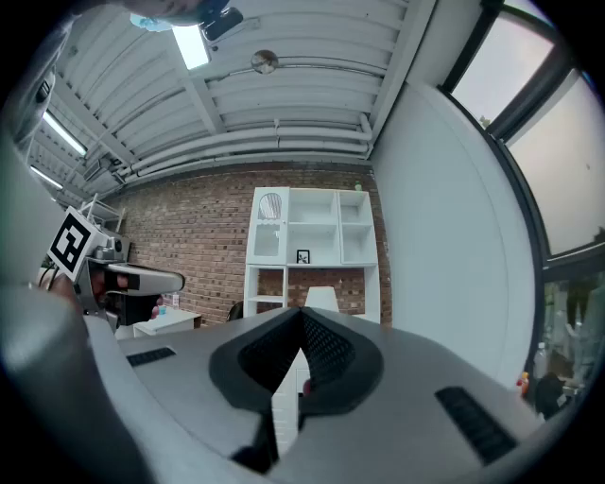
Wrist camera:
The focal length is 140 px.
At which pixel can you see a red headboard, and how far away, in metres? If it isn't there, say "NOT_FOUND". NOT_FOUND
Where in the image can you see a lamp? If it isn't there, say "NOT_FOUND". (319, 298)
